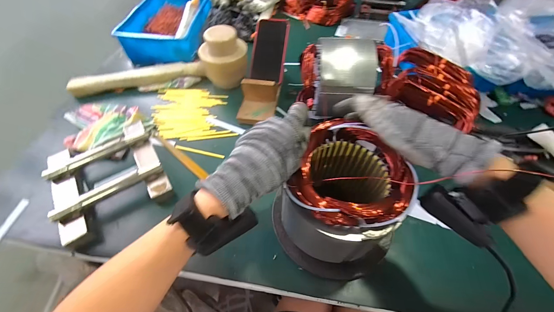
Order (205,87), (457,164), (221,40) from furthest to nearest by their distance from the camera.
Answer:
(205,87) > (221,40) > (457,164)

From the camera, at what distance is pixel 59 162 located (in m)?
0.449

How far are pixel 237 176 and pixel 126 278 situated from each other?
0.406ft

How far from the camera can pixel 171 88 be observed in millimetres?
625

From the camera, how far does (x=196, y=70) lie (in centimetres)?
61.9

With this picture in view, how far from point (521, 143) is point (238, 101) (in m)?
0.614

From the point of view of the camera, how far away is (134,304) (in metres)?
0.213

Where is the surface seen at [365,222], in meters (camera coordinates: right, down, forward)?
(0.098, 0.073, 0.269)

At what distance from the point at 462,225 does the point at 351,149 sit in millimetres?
148

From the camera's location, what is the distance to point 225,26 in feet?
1.805

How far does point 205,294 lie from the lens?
3.111ft

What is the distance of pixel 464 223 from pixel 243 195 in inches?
9.08

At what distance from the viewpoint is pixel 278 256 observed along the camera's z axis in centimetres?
38.4

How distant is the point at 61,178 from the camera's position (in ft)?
1.447

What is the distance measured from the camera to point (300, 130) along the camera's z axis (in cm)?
26.2

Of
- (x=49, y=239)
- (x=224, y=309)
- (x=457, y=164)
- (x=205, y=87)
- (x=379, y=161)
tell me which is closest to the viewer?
(x=457, y=164)

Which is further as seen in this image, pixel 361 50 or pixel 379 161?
pixel 361 50

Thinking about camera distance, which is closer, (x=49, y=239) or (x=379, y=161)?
(x=379, y=161)

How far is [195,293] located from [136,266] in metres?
0.889

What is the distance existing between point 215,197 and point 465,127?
0.493m

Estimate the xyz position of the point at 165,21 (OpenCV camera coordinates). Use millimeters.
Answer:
(-329, -396, 715)

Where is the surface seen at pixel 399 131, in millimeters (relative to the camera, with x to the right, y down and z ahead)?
(125, -24, 247)

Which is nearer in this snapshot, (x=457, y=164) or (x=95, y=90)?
(x=457, y=164)
